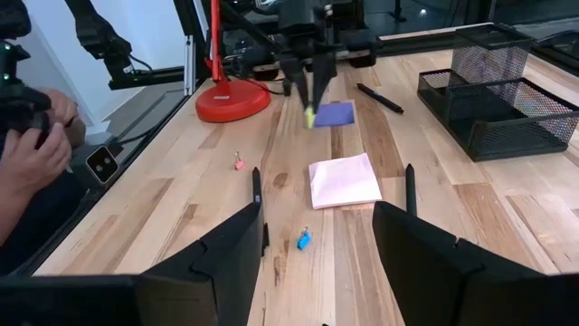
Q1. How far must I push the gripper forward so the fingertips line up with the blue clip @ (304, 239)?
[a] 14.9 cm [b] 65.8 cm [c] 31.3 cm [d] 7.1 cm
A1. a

